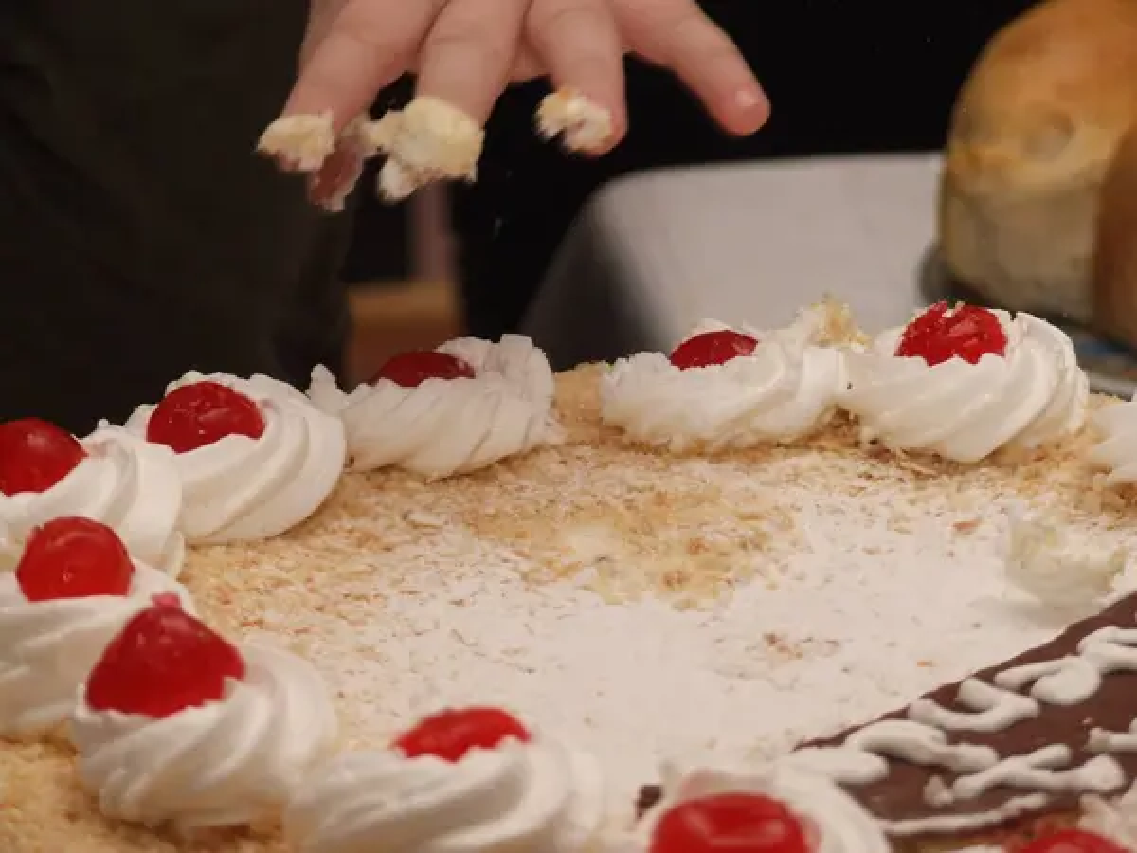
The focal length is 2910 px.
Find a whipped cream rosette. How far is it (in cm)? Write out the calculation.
Location: (198, 725)
Edges: (72, 719), (336, 732)
Size in the image = √((336 − 72)² + (732 − 719)²) = 264 px
Physical size ≈ 4.0 cm
Depth = focal length × physical size / size in the image = 2910 × 4.0 / 264 = 44.1 cm
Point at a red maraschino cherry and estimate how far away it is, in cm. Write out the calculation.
Location: (163, 666)
Edges: (88, 683), (235, 649)
Size in the image = √((235 − 88)² + (683 − 649)²) = 151 px
Physical size ≈ 2.3 cm
Depth = focal length × physical size / size in the image = 2910 × 2.3 / 151 = 44.3 cm
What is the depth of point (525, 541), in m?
0.535
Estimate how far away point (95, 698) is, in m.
0.444
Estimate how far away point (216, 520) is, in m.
0.530
